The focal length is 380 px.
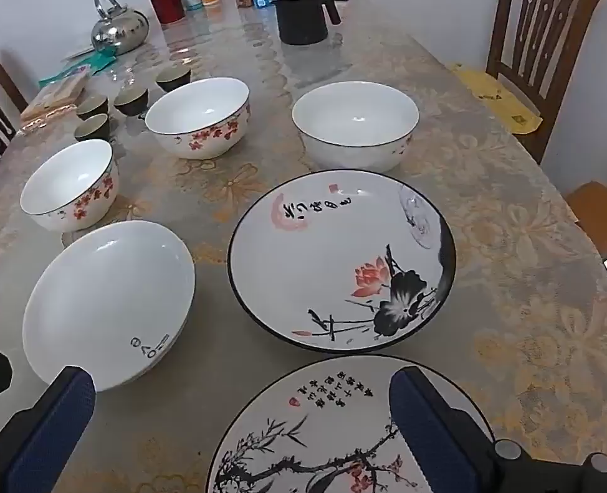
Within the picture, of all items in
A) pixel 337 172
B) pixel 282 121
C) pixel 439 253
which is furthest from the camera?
pixel 282 121

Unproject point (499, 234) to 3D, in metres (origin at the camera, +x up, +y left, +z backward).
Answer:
(0.012, -0.188, -0.332)

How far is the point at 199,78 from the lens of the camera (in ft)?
1.988

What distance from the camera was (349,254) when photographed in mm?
322

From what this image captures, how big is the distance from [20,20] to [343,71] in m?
1.135

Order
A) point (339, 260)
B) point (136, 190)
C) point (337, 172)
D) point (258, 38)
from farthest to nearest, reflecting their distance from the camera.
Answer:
point (258, 38)
point (136, 190)
point (337, 172)
point (339, 260)

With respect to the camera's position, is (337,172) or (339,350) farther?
(337,172)

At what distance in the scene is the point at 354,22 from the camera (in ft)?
2.333

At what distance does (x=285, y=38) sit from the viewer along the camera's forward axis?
0.651 meters

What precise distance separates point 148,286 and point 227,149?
18.2 cm

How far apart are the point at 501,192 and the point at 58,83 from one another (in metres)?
0.848

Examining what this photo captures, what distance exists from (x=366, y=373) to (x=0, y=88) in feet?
4.423

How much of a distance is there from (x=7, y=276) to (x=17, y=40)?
1.107m

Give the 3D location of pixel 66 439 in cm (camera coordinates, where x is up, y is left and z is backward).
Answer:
(-5.1, 6.0, -7.7)

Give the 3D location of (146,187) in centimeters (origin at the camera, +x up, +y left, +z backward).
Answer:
(7.2, 18.4, -42.5)

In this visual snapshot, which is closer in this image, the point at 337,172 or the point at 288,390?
the point at 288,390

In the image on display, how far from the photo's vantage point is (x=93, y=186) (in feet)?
1.113

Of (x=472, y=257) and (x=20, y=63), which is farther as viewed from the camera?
(x=20, y=63)

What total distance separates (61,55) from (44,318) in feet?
3.805

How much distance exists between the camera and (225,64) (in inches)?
24.68

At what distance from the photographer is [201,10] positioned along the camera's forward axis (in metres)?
0.936

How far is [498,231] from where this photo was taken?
0.334 m

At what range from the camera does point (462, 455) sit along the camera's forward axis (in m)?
0.072
